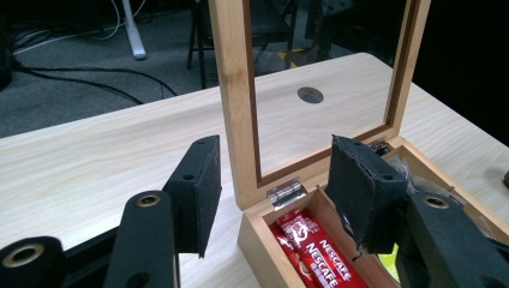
<question>Tell me if the hinge located at x=283, y=195 is wider than 4 cm. Return a boolean.</question>
<answer>False</answer>
<question>For the log: distance between the lid located at x=337, y=88 and the hinge located at x=283, y=195 in centimeters? Answer in a sentence.</question>
<answer>The real-world distance between the lid located at x=337, y=88 and the hinge located at x=283, y=195 is approximately 11.5 cm.</answer>
<question>From the camera, how far is the lid in centimeters? Answer in a sentence.</question>
<answer>From the viewpoint of this photo, the lid is 25.1 cm away.</answer>
